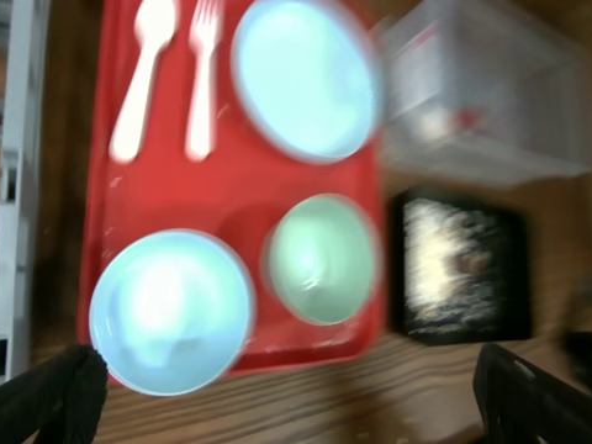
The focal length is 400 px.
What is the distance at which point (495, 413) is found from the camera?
0.09 meters

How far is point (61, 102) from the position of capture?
0.31 metres

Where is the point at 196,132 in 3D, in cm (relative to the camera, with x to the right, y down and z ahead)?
(-9.0, -8.1, 36.2)

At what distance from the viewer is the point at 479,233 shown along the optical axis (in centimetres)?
57.9

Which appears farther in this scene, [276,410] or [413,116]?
[413,116]

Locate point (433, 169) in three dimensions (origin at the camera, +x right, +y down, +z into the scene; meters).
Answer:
(0.185, -0.071, 0.541)

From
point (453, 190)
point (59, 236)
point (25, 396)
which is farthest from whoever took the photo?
point (453, 190)

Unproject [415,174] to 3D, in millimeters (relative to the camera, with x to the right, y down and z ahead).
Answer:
(154, -62, 521)

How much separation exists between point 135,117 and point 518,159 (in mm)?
432

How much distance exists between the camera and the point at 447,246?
535 millimetres

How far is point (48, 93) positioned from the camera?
12.09 inches

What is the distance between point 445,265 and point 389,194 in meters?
0.13

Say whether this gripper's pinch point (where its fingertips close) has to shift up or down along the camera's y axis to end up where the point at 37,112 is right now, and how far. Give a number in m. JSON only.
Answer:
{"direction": "up", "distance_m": 0.106}

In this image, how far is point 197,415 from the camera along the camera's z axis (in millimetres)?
339

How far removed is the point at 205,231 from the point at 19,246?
168 mm

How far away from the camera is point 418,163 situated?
52.1 cm

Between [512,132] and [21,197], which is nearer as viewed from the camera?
[21,197]

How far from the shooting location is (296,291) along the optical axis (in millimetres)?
397

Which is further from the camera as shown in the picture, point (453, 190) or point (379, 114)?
point (453, 190)

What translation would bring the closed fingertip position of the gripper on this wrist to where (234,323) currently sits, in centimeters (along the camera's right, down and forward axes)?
(-4.8, 4.9, 23.1)

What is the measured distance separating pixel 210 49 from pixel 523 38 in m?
0.42

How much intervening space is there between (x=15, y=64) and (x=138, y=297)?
0.18 m

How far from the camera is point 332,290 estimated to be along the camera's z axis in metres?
0.41

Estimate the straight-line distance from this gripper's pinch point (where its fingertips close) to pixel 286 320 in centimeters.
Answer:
30.4

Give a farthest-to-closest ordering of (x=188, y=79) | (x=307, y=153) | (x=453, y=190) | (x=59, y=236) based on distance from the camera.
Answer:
(x=453, y=190) > (x=307, y=153) > (x=188, y=79) > (x=59, y=236)

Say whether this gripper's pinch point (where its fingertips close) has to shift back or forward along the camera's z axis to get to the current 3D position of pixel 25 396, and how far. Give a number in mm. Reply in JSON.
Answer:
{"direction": "back", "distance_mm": 27}

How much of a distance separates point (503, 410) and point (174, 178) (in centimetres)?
31.6
